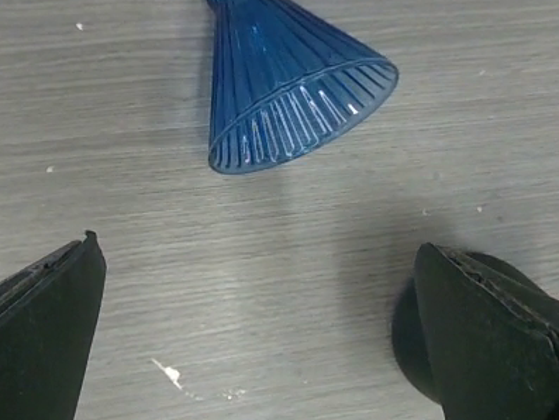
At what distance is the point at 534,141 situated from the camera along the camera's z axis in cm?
32.3

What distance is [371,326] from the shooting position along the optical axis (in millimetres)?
321

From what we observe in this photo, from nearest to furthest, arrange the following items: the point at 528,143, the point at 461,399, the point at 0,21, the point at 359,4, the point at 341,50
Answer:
the point at 461,399 → the point at 341,50 → the point at 0,21 → the point at 359,4 → the point at 528,143

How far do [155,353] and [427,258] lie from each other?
200mm

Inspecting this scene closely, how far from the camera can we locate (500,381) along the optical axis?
0.325 ft

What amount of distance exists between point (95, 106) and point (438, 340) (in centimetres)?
21.0

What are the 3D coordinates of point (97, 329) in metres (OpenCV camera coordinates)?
(-0.096, 0.063, 0.292)

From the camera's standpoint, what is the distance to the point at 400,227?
12.40 inches

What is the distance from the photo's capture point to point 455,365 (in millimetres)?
121

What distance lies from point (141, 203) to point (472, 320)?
0.208 metres

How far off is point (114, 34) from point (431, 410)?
279 mm

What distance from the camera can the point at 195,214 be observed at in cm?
29.2

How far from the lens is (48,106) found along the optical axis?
0.271m

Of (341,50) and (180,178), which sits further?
(180,178)

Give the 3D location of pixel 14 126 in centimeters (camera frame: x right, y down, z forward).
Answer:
(-13.1, -4.1, 26.9)

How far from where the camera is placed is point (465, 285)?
114 mm

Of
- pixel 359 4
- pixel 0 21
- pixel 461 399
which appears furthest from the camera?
pixel 359 4

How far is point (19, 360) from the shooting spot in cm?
9.8

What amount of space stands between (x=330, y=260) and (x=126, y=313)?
4.48 inches

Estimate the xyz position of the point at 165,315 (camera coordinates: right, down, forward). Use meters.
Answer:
(-0.061, 0.056, 0.297)

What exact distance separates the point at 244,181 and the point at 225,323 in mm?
79

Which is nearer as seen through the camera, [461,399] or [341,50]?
[461,399]

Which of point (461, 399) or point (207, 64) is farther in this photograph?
point (207, 64)
